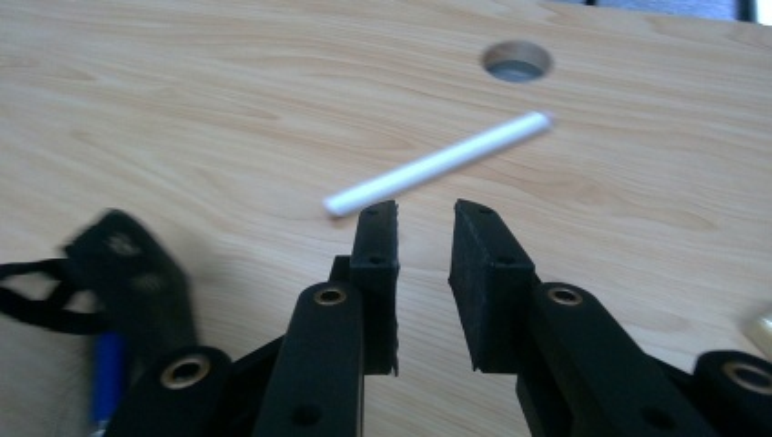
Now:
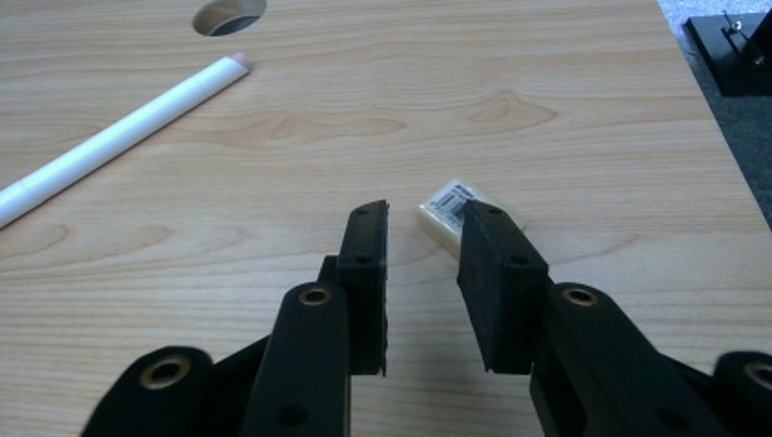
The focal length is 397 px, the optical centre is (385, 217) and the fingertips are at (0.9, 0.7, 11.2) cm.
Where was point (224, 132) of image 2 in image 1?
[531, 181]
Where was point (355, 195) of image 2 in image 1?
[671, 283]
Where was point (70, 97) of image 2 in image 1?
[377, 107]
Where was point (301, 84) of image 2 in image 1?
[601, 155]
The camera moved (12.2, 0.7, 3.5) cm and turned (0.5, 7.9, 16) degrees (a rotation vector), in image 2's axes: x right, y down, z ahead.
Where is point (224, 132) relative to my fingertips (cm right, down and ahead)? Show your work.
Match in image 1: (531, 181)
Lens distortion: small
Corrected for the turn = (531, 181) rotated by (-0.5, -7.9, -16) degrees = (458, 156)
Disparity in x = 458 - 224 = 234 px
Pixels from centre = 458 - 385 = 73 px
Depth = (focal length × move right - pixels from centre × move ahead) / disparity = (397 × 12.2 - 73 × 3.5) / 234 = (4843.4 - 255.5) / 234 = 4587.9 / 234 = 19.6 cm
Right of the camera = (x - centre x) × depth / focal length = (224 - 385) × 19.6 / 397 = -7.9 cm
Down from the camera = (y - centre y) × depth / focal length = (132 - 217) × 19.6 / 397 = -4.2 cm
From the fingertips = (right, down, depth) - fingertips = (-7.9, -4.2, 19.6) - (0.9, 0.7, 11.2) = (-8.8, -4.9, 8.4) cm
Between the fingers? no
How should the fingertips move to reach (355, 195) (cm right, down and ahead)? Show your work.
Match in image 1: (671, 283)
Lens distortion: small
Corrected for the turn = (671, 283) rotated by (-0.5, -7.9, -16) degrees = (602, 213)
Disparity in x = 602 - 355 = 247 px
Pixels from centre = 602 - 385 = 217 px
Depth = (focal length × move right - pixels from centre × move ahead) / disparity = (397 × 12.2 - 217 × 3.5) / 247 = (4843.4 - 759.5) / 247 = 4083.9 / 247 = 16.5 cm
Right of the camera = (x - centre x) × depth / focal length = (355 - 385) × 16.5 / 397 = -1.2 cm
Down from the camera = (y - centre y) × depth / focal length = (195 - 217) × 16.5 / 397 = -0.9 cm
From the fingertips = (right, down, depth) - fingertips = (-1.2, -0.9, 16.5) - (0.9, 0.7, 11.2) = (-2.1, -1.6, 5.3) cm
Between the fingers? no
